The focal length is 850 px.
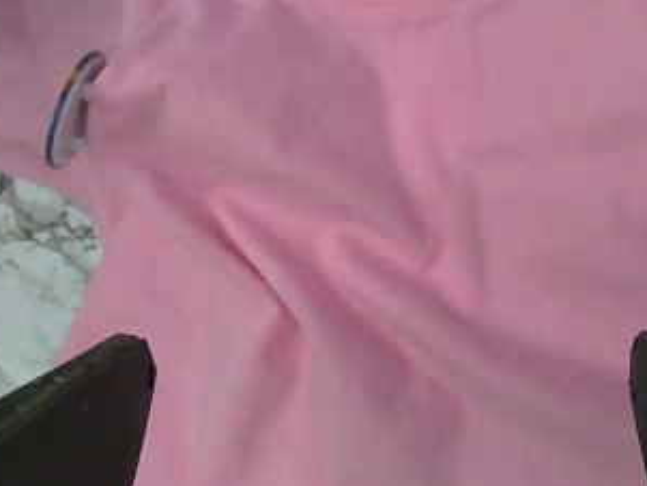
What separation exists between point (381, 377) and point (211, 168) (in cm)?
11.9

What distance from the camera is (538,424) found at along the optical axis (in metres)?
0.28

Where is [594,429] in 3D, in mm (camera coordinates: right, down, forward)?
(90, 62, 272)

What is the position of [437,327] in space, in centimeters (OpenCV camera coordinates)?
(4.2, 3.1, 30.6)

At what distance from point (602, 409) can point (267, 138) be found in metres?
0.17

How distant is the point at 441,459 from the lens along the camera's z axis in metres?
0.30

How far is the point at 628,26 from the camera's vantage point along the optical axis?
0.28 m

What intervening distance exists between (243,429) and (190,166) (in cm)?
11.5

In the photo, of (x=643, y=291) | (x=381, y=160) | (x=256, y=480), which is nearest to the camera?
(x=643, y=291)

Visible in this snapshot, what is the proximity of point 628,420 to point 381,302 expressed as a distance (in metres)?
0.10

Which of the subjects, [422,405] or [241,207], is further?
[241,207]

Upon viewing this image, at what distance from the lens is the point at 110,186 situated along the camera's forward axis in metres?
0.40

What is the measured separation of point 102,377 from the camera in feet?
0.43

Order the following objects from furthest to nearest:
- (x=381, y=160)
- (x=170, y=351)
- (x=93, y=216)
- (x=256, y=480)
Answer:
(x=93, y=216) > (x=170, y=351) > (x=256, y=480) > (x=381, y=160)

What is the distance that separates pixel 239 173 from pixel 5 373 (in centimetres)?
17.1

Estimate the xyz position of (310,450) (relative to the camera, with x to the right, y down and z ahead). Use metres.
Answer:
(-0.004, 0.081, 0.333)

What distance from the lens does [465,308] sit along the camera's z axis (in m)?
0.30

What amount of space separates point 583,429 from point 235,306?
0.15 m

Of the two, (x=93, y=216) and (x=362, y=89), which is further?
(x=93, y=216)

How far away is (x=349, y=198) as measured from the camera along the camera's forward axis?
330mm

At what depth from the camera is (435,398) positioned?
305 mm

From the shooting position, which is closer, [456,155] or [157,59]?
[456,155]

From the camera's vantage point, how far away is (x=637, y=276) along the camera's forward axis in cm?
26.8
